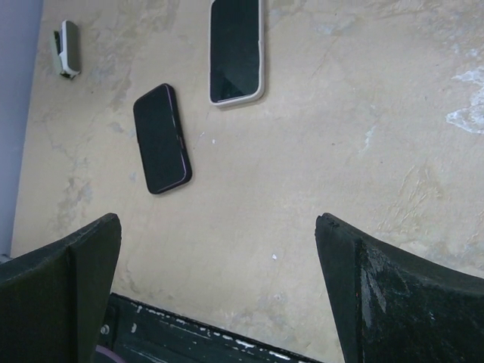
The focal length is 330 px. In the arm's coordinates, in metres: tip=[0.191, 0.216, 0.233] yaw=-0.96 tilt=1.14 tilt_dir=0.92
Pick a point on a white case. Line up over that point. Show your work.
White case: pixel (256, 94)
Spot straight below the gripper: (340, 230)
Error right in the image ~ -0.083 m
Error up in the image ~ 0.159 m
Image right, in the arm's axes = (cos(yaw), sin(yaw)) = (cos(-0.96), sin(-0.96)) = (0.574, -0.819)
Image up, in the arm's axes = (-sin(yaw), cos(yaw)) = (0.819, 0.574)
Move = error right * image right + error up * image up = -0.083 * (0.574, -0.819) + 0.159 * (0.819, 0.574) = (0.083, 0.159) m
Target = tip + move = (0.191, 0.216) + (0.083, 0.159) = (0.274, 0.375) m
Distance to move = sqrt(0.083**2 + 0.159**2) = 0.179 m
Lined up before the move (within 0.02 m)? 0.179 >= 0.02, so no
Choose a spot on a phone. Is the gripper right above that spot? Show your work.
Phone: pixel (158, 128)
Spot straight below the gripper: (340, 230)
Error right in the image ~ -0.235 m
Error up in the image ~ 0.145 m
Image right, in the arm's axes = (cos(yaw), sin(yaw)) = (cos(-0.96), sin(-0.96)) = (0.574, -0.819)
Image up, in the arm's axes = (-sin(yaw), cos(yaw)) = (0.819, 0.574)
Move = error right * image right + error up * image up = -0.235 * (0.574, -0.819) + 0.145 * (0.819, 0.574) = (-0.016, 0.276) m
Target = tip + move = (0.191, 0.216) + (-0.016, 0.276) = (0.175, 0.492) m
Distance to move = sqrt((-0.016)**2 + 0.276**2) = 0.276 m
Lined up (within 0.02 m)? 0.276 >= 0.02, so no
